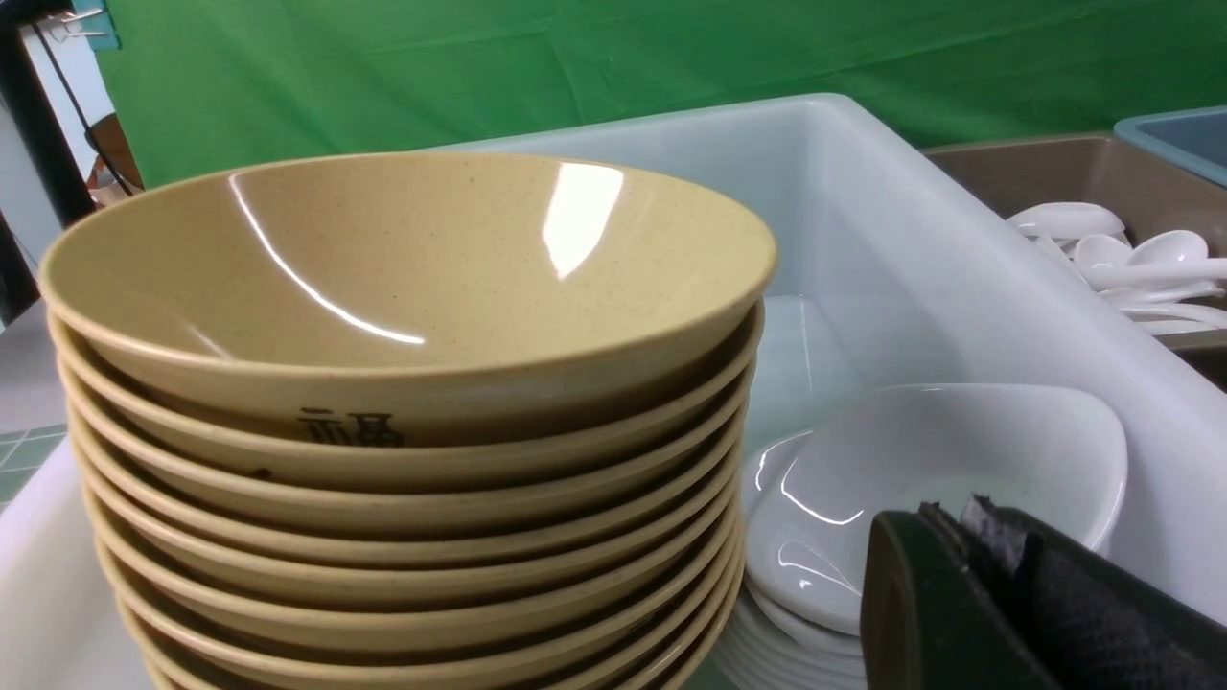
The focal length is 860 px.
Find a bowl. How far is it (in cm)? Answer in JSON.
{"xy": [453, 298], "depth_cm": 35.0}
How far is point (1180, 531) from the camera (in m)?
0.26
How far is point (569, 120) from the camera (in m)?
0.63
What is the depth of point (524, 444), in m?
0.20
